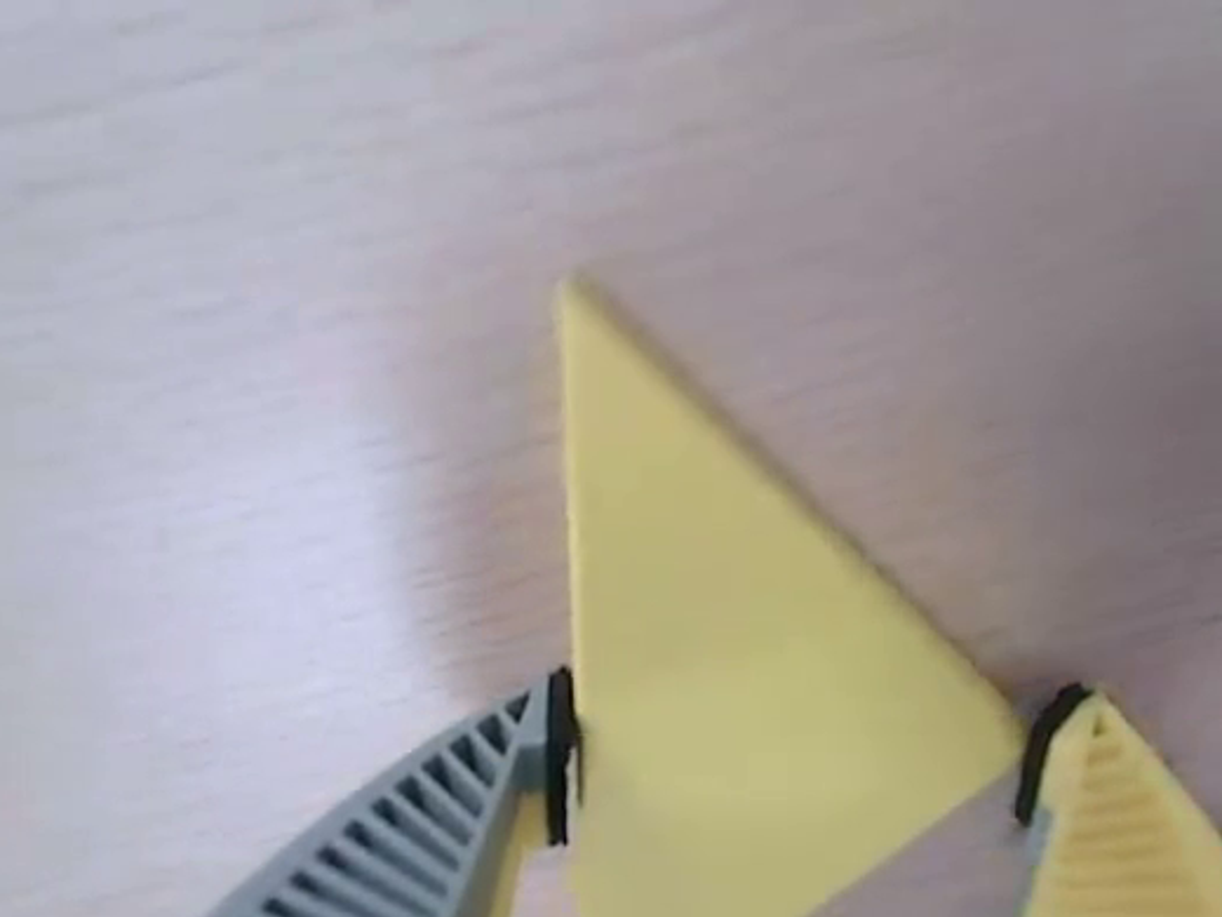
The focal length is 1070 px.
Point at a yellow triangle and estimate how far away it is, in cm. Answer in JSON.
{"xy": [781, 718], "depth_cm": 12.1}
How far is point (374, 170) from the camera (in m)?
0.095
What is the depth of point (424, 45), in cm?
8.9
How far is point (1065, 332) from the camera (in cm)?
10.1
